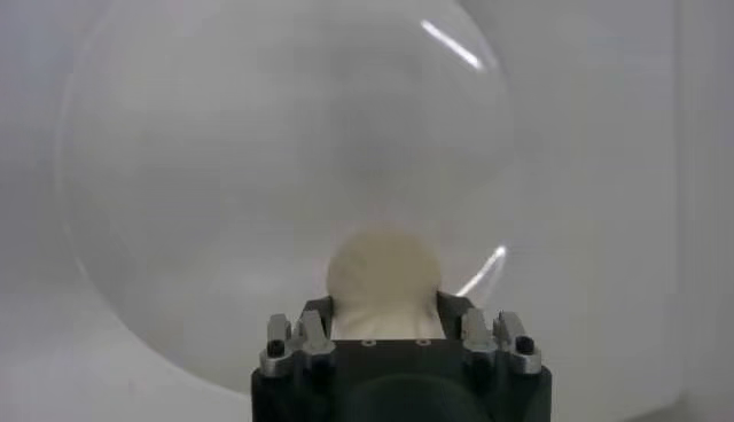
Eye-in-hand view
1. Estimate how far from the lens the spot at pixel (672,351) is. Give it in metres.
Approximately 0.380 m.
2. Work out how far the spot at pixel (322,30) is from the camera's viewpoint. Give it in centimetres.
Approximately 26.3 cm.
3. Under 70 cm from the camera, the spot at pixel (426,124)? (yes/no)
Yes.
